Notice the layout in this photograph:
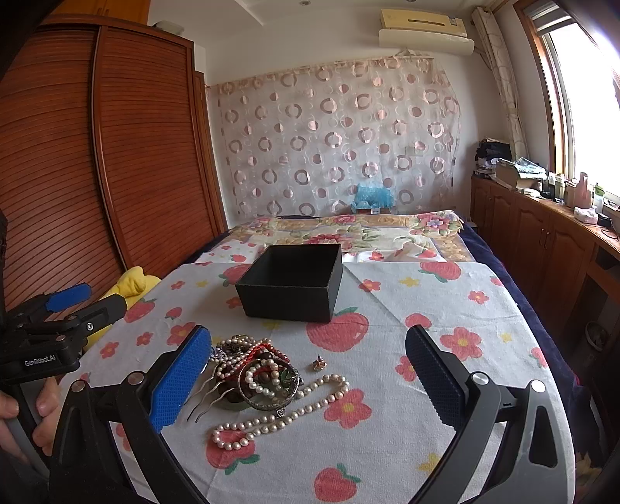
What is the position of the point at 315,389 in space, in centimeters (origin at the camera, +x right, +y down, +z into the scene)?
(0.7, 12.9, 21.6)

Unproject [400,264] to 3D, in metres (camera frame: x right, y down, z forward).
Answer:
(0.165, 0.005, 0.409)

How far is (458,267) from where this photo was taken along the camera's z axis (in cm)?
37.0

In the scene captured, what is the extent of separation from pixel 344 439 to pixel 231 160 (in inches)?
95.90

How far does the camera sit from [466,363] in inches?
8.00

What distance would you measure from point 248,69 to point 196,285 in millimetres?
2306

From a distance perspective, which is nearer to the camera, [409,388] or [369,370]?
[409,388]

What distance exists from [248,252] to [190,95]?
104.1 centimetres

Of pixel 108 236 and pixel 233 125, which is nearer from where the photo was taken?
pixel 108 236

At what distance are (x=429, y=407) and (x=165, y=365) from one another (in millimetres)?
218

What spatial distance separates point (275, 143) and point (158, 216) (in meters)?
1.41

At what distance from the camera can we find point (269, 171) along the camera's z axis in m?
2.15

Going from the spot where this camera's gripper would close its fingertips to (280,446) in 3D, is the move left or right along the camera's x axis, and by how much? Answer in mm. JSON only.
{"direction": "left", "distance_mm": 26}

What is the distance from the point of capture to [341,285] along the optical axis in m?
0.38

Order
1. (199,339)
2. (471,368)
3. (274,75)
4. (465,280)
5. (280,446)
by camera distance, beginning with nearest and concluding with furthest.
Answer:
(199,339), (280,446), (471,368), (465,280), (274,75)

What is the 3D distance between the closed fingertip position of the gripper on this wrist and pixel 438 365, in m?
0.07

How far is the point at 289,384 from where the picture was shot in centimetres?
22.0

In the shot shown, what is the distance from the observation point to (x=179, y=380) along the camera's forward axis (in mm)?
75

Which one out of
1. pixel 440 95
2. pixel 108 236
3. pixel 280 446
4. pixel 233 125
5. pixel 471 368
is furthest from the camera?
pixel 233 125

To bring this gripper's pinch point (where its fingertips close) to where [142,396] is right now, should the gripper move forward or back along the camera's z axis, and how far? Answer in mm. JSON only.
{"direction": "back", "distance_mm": 74}

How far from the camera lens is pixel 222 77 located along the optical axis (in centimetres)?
175.5

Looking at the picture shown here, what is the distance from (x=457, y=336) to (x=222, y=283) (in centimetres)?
40.0

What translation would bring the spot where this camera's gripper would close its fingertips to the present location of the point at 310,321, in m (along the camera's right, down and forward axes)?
(0.002, 0.042, 0.179)

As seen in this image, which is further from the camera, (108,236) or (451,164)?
(451,164)

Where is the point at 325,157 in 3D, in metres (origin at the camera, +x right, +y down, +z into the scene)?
(0.151, -0.928, 1.993)

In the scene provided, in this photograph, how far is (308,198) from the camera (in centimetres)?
219.7

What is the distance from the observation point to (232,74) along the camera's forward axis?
1.73 meters
